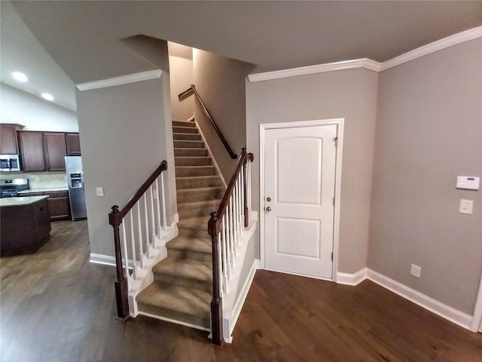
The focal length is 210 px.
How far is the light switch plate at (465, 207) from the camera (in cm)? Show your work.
Endpoints: (467, 199), (465, 213)
True size ≈ 12.7 cm
Size in the image = √((467 - 465)² + (213 - 199)²) = 14 px
Depth = focal length × true size / size in the image = 210 × 12.7 / 14 = 190.5 cm
